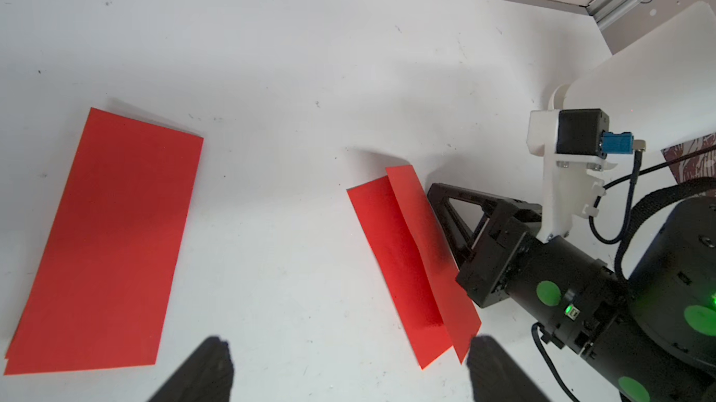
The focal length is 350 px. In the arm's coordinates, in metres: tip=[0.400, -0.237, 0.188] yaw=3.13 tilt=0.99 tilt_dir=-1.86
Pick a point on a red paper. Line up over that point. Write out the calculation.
Red paper: pixel (95, 310)
Going straight down, the gripper lands at: (252, 345)
Gap right in the image ≈ -0.095 m
Gap up in the image ≈ 0.018 m
Image right, in the arm's axes = (cos(yaw), sin(yaw)) = (cos(3.13), sin(3.13)) = (-1.000, 0.012)
Image up, in the arm's axes = (-sin(yaw), cos(yaw)) = (-0.012, -1.000)
Move = gap right × image right + gap up × image up = -0.095 × (-1.000, 0.012) + 0.018 × (-0.012, -1.000) = (0.095, -0.019) m
Goal = tip + move = (0.400, -0.237) + (0.095, -0.019) = (0.495, -0.256) m
Length of the move = √(0.095² + (-0.019)²) = 0.097 m
Lined up already (within 0.02 m)? 0.097 ≥ 0.02, so no
